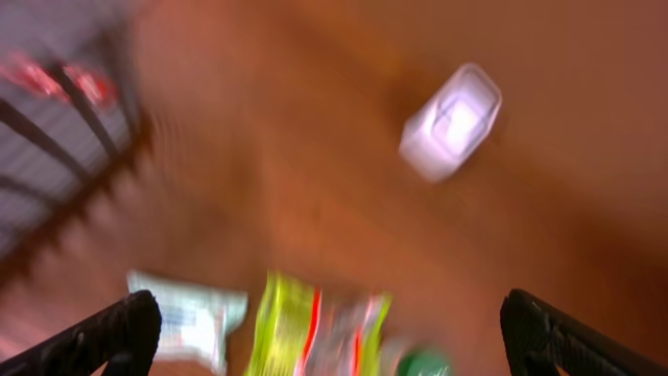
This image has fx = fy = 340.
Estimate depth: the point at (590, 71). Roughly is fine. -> 46 centimeters.
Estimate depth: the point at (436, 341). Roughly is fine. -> 51 centimeters.
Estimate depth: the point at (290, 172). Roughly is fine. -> 49 centimeters.
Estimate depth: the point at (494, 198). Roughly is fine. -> 62 centimeters.
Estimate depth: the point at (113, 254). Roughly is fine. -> 39 centimeters.
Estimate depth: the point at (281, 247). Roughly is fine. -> 46 centimeters.
